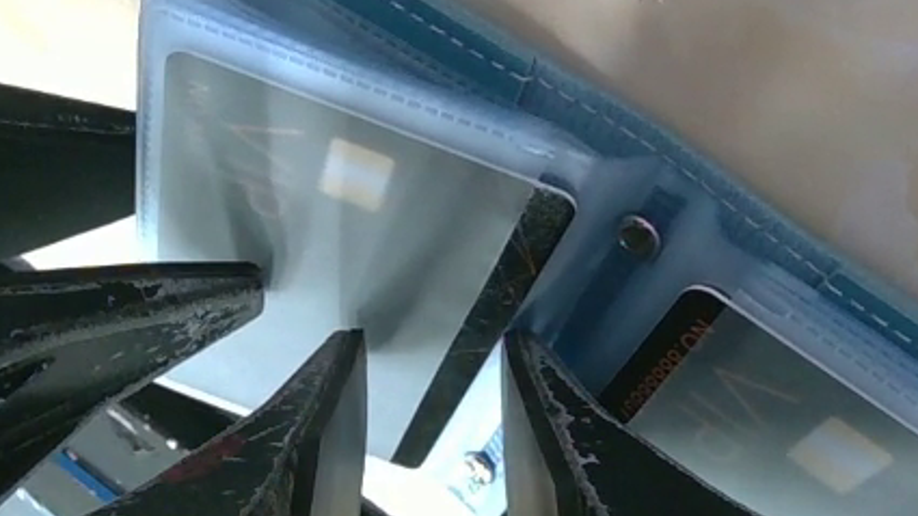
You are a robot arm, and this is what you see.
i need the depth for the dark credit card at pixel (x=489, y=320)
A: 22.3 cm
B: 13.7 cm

B

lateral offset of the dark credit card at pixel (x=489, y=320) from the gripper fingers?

Right: 0.8 cm.

